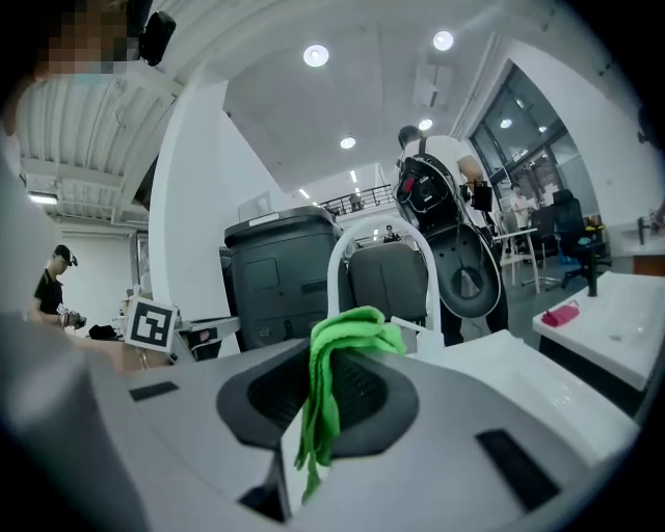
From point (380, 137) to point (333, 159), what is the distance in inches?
69.75

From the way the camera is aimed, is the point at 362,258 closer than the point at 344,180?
Yes

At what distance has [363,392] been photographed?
6.6 cm

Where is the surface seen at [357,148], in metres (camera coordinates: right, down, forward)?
(1.109, -3.917, 4.504)

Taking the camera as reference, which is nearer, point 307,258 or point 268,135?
point 307,258

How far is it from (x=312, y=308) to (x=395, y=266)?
431mm

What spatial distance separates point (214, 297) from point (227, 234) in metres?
0.267

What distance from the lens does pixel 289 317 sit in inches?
24.17

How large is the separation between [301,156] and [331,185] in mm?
1648

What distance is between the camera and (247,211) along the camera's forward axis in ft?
6.211

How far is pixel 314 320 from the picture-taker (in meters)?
0.609

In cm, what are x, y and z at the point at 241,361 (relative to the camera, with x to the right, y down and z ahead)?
(-4.2, 4.9, 6.6)

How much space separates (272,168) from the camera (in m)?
4.774

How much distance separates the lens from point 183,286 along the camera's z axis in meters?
0.425

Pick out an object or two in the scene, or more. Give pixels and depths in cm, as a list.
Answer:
- cloth (342, 338): 9.1 cm

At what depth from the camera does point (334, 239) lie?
67.7 centimetres

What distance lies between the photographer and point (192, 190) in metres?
0.492

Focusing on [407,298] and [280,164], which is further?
[280,164]
